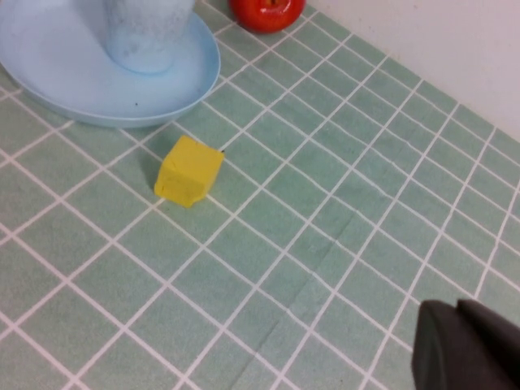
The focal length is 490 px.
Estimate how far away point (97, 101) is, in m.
0.393
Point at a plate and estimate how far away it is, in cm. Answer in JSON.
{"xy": [53, 53], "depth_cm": 40.6}
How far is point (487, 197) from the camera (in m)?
0.474
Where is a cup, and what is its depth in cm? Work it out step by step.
Pixel: (145, 28)
Edge pixels: (106, 36), (180, 36)
Size in pixels = 180 - 106 = 74 px
True size ≈ 6.2 cm
Depth = focal length * true size / size in pixels = 490 * 6.2 / 74 = 41.1 cm
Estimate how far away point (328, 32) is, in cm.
54.9
